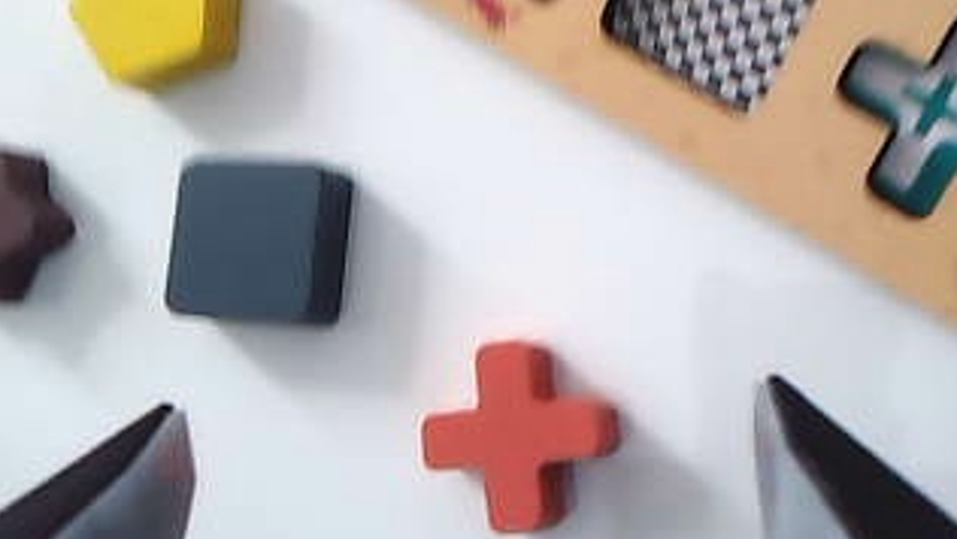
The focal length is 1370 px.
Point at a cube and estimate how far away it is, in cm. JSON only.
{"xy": [261, 234], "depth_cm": 26.2}
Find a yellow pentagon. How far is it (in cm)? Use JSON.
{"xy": [158, 7], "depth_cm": 27.9}
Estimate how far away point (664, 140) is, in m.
0.24
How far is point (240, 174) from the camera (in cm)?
26.6
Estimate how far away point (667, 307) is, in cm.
24.5
